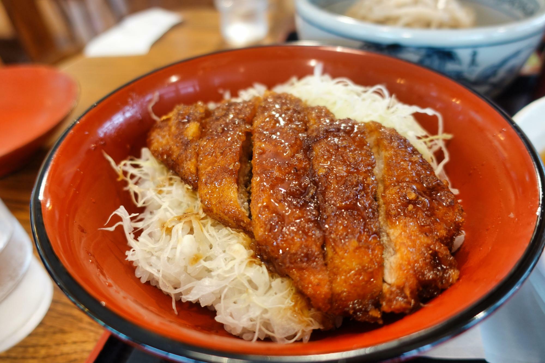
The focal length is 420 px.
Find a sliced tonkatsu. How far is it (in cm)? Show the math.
Position in the image: (320, 199)
Endpoints: (165, 116), (457, 277)
Span in the image = sqrt((457 - 165)**2 + (277 - 116)**2) = 333 px
Real span ~ 11.9 cm
Depth = focal length * real span / span in the image = 420 * 11.9 / 333 = 15.0 cm
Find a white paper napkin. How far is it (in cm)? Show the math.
Position in the image: (133, 34)
Endpoints: (85, 54), (180, 15)
Span in the image = sqrt((180 - 85)**2 + (54 - 15)**2) = 103 px
Real span ~ 9.2 cm
Depth = focal length * real span / span in the image = 420 * 9.2 / 103 = 37.5 cm
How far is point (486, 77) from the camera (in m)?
0.243
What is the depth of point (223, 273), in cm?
15.8
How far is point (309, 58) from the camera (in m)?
0.231
